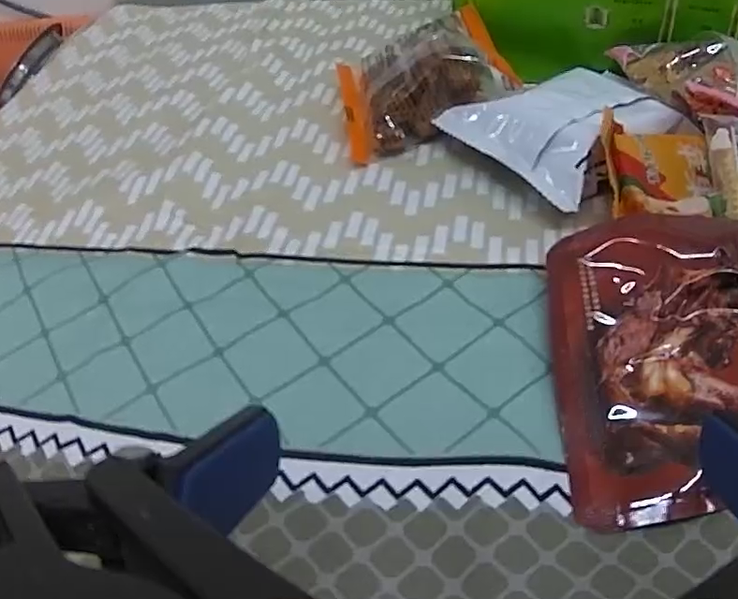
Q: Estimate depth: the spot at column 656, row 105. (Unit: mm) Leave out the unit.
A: 281
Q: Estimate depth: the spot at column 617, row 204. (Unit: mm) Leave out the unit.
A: 239
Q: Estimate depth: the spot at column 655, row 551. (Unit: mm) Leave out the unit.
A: 167
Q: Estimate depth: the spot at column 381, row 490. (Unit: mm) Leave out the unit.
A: 190
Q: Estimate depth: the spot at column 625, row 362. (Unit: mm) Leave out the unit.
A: 202
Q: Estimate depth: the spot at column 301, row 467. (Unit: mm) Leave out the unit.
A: 197
